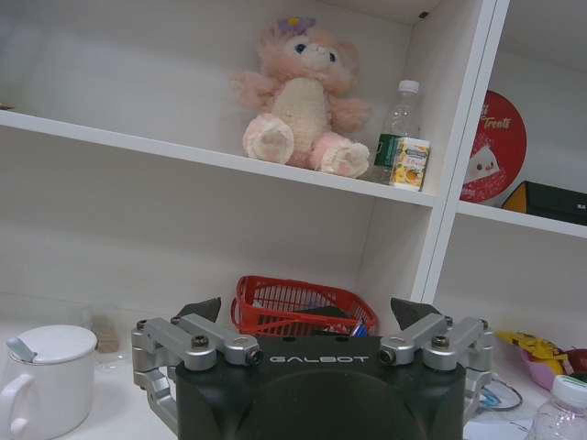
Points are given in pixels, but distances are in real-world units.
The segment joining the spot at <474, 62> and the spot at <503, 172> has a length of 0.289 m.
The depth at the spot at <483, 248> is 0.807 m.
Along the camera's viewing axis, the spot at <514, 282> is 0.829 m out.
